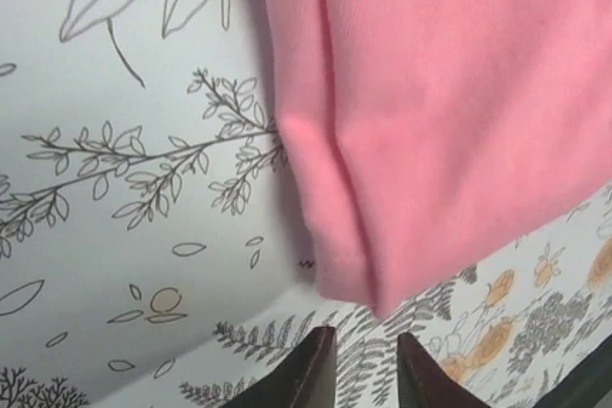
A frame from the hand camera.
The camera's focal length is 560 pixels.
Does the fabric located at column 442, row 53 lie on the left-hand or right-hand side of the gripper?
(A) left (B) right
B
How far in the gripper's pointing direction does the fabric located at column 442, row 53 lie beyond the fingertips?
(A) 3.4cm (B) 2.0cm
A
